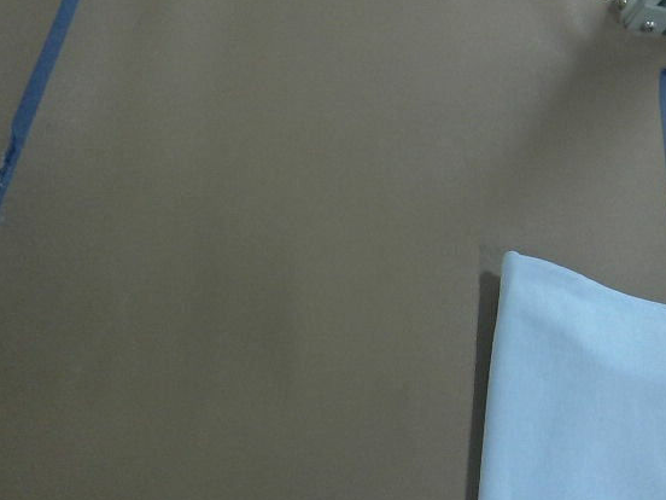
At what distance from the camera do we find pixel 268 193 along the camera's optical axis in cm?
31.9

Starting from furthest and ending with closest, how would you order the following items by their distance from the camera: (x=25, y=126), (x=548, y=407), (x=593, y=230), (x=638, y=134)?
(x=638, y=134) → (x=593, y=230) → (x=25, y=126) → (x=548, y=407)

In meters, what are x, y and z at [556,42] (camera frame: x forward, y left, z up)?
(0.396, -0.157, 0.146)

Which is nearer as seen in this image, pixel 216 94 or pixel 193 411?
pixel 193 411

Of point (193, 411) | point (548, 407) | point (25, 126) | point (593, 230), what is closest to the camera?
point (193, 411)

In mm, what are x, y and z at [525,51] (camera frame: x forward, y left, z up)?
(388, -133, 137)

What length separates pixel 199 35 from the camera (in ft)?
1.159

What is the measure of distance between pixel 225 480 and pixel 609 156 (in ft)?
0.999

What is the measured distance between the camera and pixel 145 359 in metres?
0.275

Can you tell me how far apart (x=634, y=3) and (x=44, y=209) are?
1.330 ft

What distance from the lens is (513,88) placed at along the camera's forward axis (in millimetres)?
374

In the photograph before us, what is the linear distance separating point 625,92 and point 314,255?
0.254m

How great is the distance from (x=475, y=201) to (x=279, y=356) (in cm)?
15.0

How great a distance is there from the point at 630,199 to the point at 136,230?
298 millimetres

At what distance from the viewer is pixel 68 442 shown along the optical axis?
256mm

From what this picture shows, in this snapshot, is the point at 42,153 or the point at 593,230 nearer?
the point at 42,153

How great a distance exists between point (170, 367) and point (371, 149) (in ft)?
0.555

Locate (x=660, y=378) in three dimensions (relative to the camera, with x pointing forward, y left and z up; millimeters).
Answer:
(309, -184, -72)

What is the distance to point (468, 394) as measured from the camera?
29.1 centimetres

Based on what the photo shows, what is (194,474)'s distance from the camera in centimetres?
25.8

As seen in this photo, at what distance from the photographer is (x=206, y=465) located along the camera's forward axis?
260mm

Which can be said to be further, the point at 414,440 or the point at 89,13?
the point at 89,13

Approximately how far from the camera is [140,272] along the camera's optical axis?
291 mm
